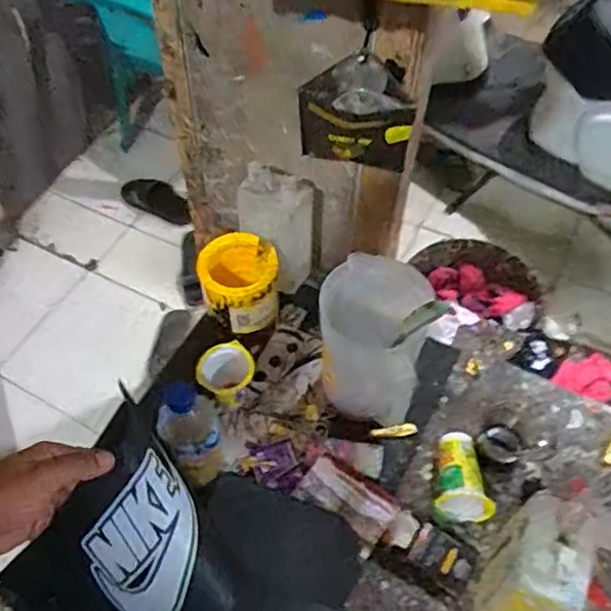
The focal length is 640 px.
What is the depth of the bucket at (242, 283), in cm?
92.1
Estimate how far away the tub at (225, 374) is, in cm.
88.4
